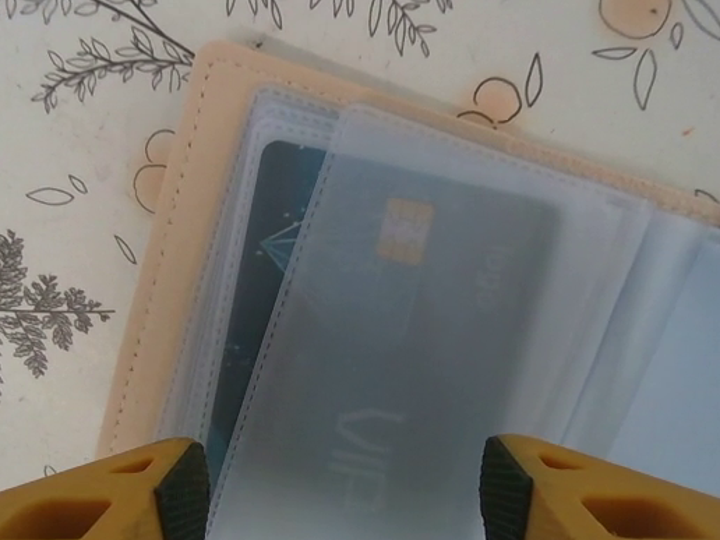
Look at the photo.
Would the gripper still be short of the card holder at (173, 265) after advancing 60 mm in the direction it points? No
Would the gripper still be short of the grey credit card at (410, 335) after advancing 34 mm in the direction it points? No
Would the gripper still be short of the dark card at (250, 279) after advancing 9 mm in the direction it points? Yes
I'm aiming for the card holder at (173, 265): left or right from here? Left
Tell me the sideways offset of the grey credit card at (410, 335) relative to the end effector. 13 mm right
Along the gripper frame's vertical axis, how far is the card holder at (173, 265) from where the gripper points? 25 mm up
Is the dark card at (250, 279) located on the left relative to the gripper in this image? Yes
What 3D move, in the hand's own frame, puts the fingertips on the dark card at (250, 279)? 18 mm left; 24 mm up; 22 mm forward
